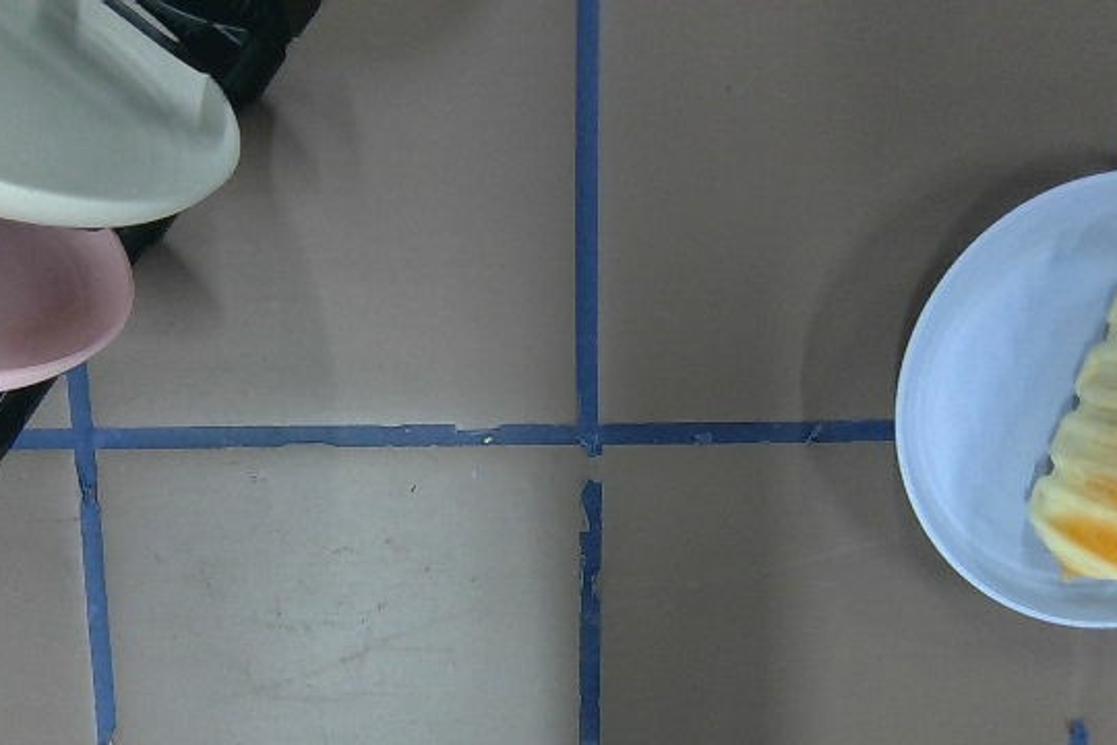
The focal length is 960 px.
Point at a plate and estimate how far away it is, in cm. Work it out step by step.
Pixel: (1012, 319)
Endpoints: (1031, 201), (1031, 615)
Span in pixels = 615 - 201 = 414 px
Actual span ≈ 18.5 cm
Distance = focal length · actual span / span in pixels = 960 · 18.5 / 414 = 42.9 cm
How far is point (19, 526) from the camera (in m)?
0.466
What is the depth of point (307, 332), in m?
0.447
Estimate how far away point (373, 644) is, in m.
0.472
